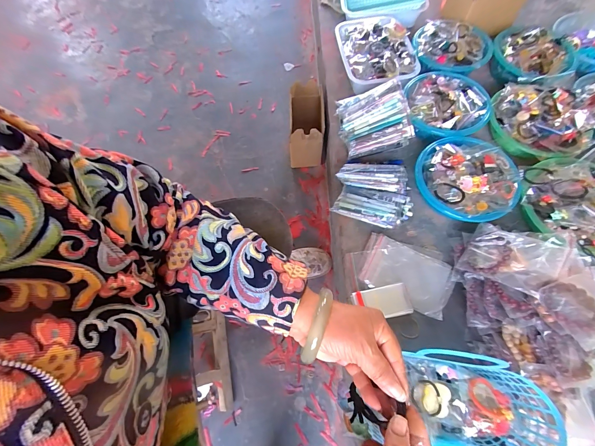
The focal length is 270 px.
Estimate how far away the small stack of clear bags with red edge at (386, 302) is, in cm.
59.9
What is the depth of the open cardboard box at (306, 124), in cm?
92.3
